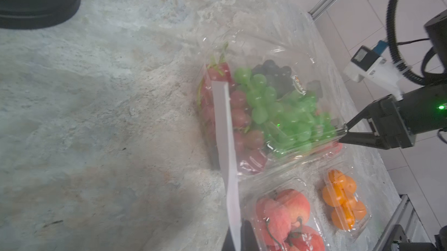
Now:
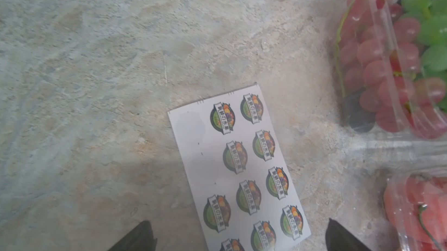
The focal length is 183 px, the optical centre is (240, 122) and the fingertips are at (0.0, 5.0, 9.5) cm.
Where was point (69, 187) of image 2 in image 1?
out of view
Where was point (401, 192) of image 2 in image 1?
[254, 214]
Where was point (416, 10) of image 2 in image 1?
[243, 84]
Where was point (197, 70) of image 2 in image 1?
[46, 148]
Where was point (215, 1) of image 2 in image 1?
[70, 73]
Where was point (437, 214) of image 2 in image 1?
[276, 222]
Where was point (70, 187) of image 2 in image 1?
out of view
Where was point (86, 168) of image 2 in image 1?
out of view
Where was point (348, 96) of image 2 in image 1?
[212, 146]
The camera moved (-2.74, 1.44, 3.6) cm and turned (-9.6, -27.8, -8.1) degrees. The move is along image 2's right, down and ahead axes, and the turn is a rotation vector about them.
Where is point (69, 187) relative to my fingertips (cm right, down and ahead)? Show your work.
Match in image 1: out of view, so can't triangulate
Depth by eye ≈ 10.9 cm
Right of the camera ≈ -10.2 cm
Down from the camera ≈ 3.7 cm
From the fingertips = (right, down, depth) - fingertips = (-10.2, 3.7, 10.9) - (0.0, 5.0, 9.5) = (-10.2, -1.3, 1.4) cm
Is that point where the fingertips would close? no
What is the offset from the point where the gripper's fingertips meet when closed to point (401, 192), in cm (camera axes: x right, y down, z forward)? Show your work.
Match in image 1: (254, 214)
Lens distortion: small
With the camera's turn undone = (254, 214) rotated by (9.6, 27.8, 8.1) degrees = (337, 196)
Shift in x = 337 - 401 = -64 px
Pixels from centre = 337 - 240 = 97 px
Depth = (focal length × move right - pixels from centre × move ahead) / shift = (183 × (-2.74) - 97 × 3.6) / (-64) = (-501.42 - 349.2) / (-64) = -850.62 / (-64) = 13.3 cm
Right of the camera ≈ 11.8 cm
Down from the camera ≈ 4.8 cm
From the fingertips = (right, down, depth) - fingertips = (11.8, 4.8, 13.3) - (0.0, 5.0, 9.5) = (11.8, -0.2, 3.8) cm
Is that point where the fingertips would close? no
